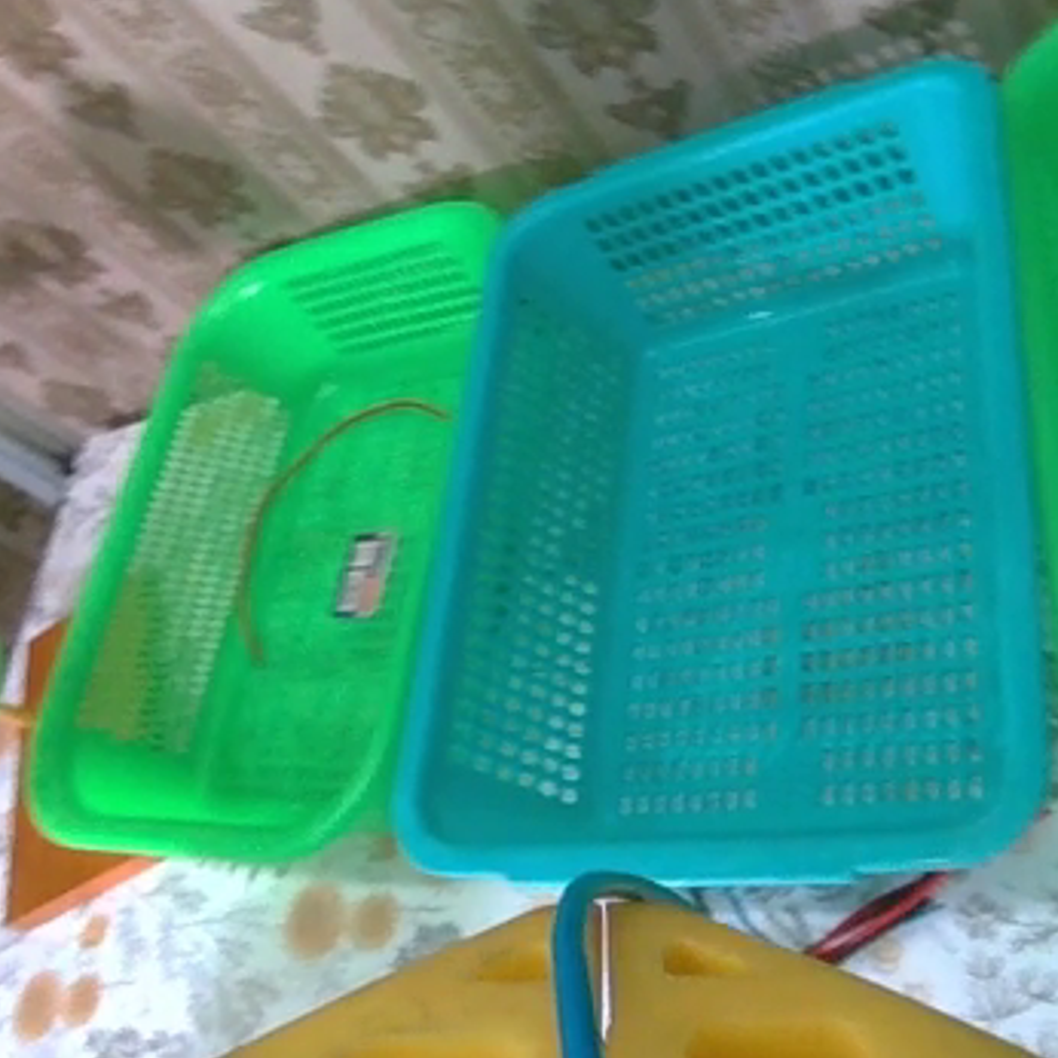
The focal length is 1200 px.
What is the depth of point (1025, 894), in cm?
45.4
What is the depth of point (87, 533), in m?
0.918
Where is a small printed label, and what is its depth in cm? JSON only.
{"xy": [368, 567], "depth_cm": 72.0}
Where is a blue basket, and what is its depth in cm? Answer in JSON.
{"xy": [735, 637], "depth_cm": 57.0}
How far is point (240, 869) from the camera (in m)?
0.671
